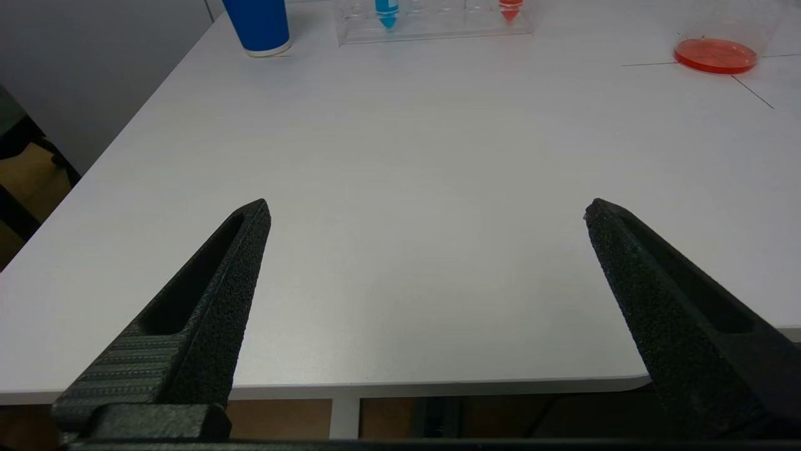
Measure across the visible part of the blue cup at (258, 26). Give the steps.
Actual size ≈ 6.1 cm
Endpoints: (235, 29), (287, 23)
Size in pixels = √((287 - 235)² + (29 - 23)²) = 52 px
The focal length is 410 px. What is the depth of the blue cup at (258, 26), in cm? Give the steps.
Distance = focal length · actual size / size in pixels = 410 · 6.1 / 52 = 48.1 cm
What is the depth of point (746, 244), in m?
0.251
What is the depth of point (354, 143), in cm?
35.4
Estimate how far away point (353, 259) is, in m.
0.264
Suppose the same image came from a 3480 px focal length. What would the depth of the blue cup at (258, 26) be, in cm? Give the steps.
Distance = focal length · actual size / size in pixels = 3480 · 6.1 / 52 = 408.2 cm
